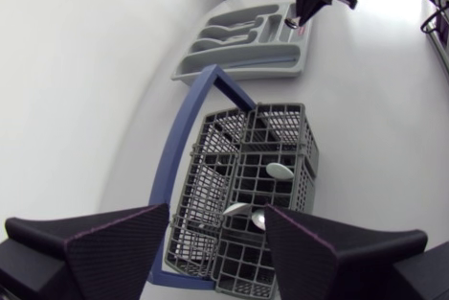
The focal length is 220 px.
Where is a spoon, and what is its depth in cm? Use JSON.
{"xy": [279, 172], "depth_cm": 19.6}
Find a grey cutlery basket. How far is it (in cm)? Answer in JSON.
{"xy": [216, 248], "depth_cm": 21.5}
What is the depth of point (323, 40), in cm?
41.7
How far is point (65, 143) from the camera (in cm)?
51.5
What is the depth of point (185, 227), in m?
0.25
